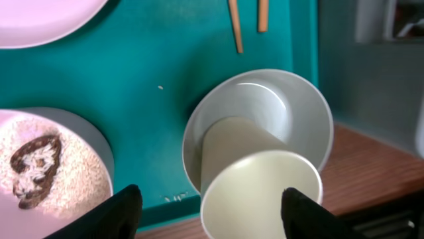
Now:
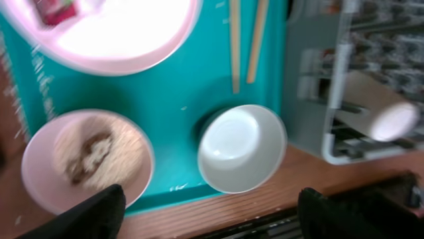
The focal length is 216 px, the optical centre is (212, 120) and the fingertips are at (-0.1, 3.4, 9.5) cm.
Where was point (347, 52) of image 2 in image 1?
out of view
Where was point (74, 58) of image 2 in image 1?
out of view
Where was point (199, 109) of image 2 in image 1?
[187, 85]
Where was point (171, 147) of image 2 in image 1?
[155, 147]
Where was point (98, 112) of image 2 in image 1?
[14, 114]
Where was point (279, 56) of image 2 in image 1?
out of view
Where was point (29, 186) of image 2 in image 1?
out of view
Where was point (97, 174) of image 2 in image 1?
[54, 192]
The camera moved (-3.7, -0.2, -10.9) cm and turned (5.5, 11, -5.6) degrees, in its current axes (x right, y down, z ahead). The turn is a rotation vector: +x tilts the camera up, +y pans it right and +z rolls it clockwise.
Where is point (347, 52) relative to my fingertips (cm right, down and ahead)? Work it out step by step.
Match in image 1: out of view, so can't triangulate
Depth by eye ≈ 21.6 cm
Right of the camera ≈ 13.7 cm
Down from the camera ≈ -6.8 cm
From the fingertips = (right, down, depth) - fingertips = (13.7, -6.8, 21.6) - (-0.1, 3.4, 9.5) = (13.8, -10.2, 12.1) cm
Between the fingers? no
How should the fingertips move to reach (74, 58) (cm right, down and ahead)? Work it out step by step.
Match in image 1: out of view, so can't triangulate
Depth by eye ≈ 22.2 cm
Right of the camera ≈ -14.4 cm
Down from the camera ≈ -6.4 cm
From the fingertips = (right, down, depth) - fingertips = (-14.4, -6.4, 22.2) - (-0.1, 3.4, 9.5) = (-14.3, -9.8, 12.7) cm
Between the fingers? no
